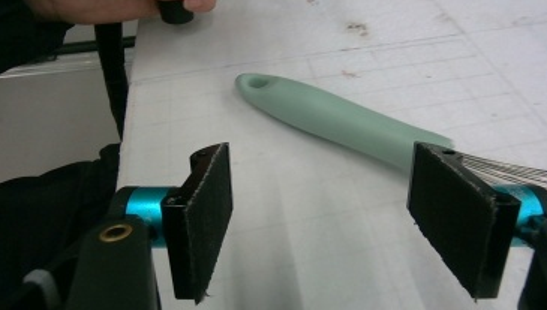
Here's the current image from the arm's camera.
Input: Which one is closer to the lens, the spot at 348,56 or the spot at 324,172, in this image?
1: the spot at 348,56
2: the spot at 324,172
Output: 2: the spot at 324,172
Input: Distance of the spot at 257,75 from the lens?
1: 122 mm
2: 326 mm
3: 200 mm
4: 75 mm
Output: 3: 200 mm
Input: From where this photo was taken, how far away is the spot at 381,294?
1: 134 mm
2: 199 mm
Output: 1: 134 mm
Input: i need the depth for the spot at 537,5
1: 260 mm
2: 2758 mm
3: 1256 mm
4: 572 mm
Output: 1: 260 mm
